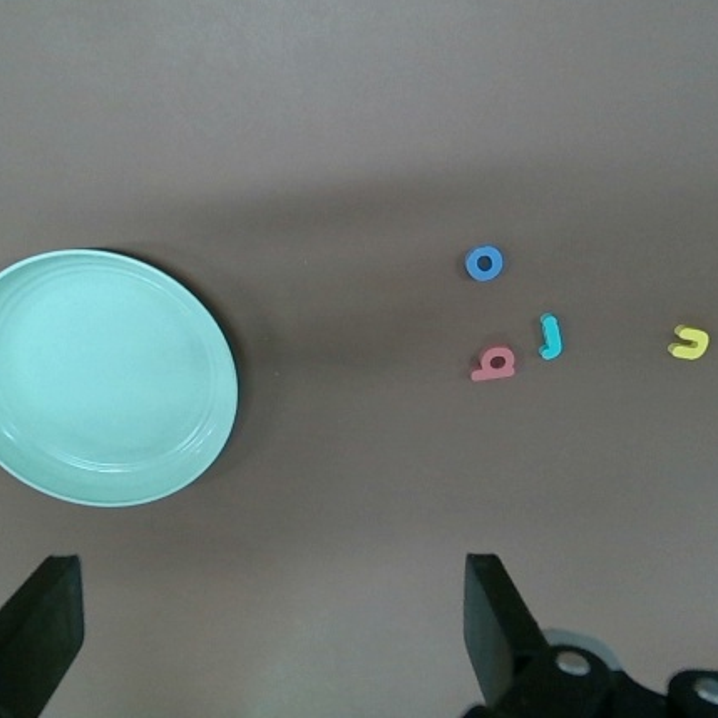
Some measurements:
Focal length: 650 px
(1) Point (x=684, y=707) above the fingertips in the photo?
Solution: no
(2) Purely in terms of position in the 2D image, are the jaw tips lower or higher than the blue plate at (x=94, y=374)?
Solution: lower
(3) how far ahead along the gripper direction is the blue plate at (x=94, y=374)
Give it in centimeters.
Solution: approx. 30.8 cm
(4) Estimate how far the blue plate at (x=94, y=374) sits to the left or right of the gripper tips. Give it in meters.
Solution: left 0.152 m
